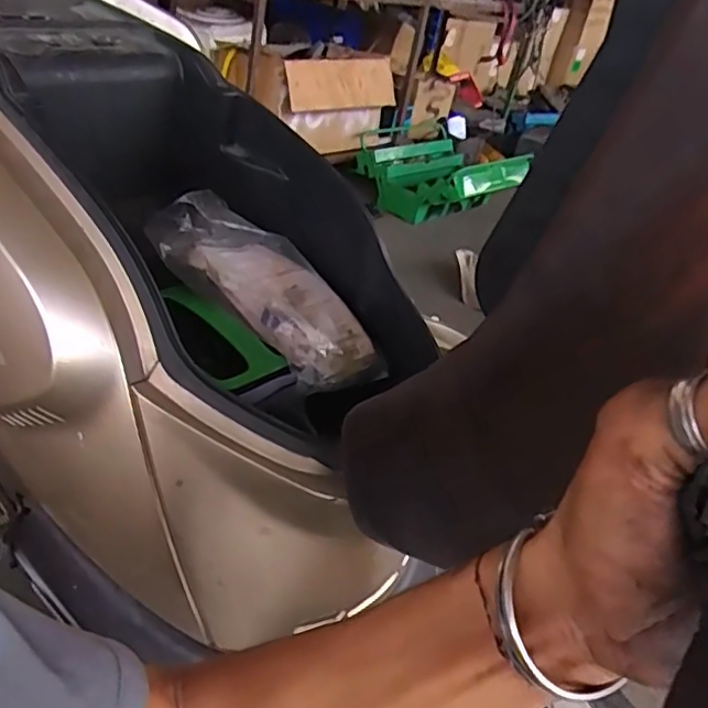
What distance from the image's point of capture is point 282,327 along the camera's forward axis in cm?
62.1

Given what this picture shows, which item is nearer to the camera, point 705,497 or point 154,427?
point 705,497

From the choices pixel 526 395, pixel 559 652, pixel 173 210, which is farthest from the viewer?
pixel 173 210

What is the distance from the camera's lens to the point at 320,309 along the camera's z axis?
2.224 ft

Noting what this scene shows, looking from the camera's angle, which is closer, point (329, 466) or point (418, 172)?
point (329, 466)

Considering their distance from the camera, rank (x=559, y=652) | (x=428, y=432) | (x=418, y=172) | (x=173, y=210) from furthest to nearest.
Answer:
(x=418, y=172) > (x=173, y=210) > (x=428, y=432) > (x=559, y=652)

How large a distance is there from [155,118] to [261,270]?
23.0 cm

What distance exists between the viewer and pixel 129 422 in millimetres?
485

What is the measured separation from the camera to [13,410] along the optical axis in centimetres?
52.5

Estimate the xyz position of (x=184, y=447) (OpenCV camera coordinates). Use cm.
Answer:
(-13.3, 7.3, 48.5)

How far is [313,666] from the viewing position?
275 millimetres

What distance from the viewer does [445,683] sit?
0.765ft

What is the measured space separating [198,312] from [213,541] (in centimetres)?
24.5

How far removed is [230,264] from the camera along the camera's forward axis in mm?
681

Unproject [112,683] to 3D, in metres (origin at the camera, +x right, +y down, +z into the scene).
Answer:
(-0.108, 0.147, 0.276)

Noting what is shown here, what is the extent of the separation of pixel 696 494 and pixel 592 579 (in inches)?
1.66

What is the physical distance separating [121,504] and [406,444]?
339 millimetres

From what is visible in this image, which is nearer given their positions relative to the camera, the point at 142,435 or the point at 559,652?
the point at 559,652

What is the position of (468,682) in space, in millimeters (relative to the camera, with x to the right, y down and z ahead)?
(40, 116, 229)

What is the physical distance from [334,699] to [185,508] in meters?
0.275

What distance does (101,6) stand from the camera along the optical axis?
790 millimetres

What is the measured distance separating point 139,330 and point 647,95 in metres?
0.395

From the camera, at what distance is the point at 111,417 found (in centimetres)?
48.8
